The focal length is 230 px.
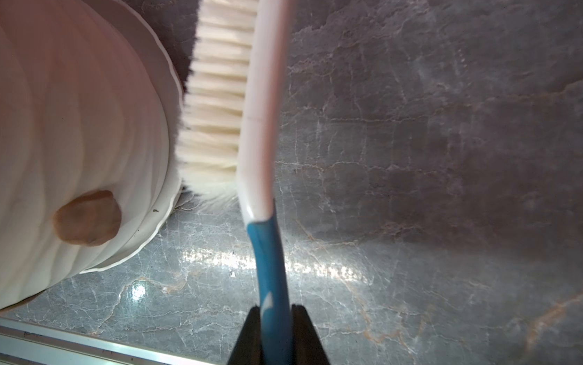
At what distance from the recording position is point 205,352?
198 mm

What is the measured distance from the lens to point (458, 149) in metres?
0.168

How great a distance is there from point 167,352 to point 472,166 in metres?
0.284

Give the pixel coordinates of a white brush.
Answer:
[259,126]

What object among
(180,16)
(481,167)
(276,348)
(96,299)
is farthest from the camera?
(96,299)

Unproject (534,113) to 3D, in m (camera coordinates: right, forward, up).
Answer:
(0.154, 0.162, 0.041)

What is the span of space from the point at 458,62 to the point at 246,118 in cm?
16.9

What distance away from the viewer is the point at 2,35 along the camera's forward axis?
80 millimetres

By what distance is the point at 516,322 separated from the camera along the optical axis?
0.167 m

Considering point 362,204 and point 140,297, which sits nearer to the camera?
point 362,204

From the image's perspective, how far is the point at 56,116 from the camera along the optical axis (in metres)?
0.095

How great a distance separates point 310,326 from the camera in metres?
0.081

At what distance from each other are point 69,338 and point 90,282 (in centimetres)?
6.3

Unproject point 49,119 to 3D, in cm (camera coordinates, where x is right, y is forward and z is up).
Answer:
(-10.3, 9.2, 2.5)

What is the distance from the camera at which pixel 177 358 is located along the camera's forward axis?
0.202 m

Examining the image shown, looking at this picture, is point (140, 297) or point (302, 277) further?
point (140, 297)

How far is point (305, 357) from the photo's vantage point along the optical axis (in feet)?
0.220

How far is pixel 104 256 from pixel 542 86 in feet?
0.996
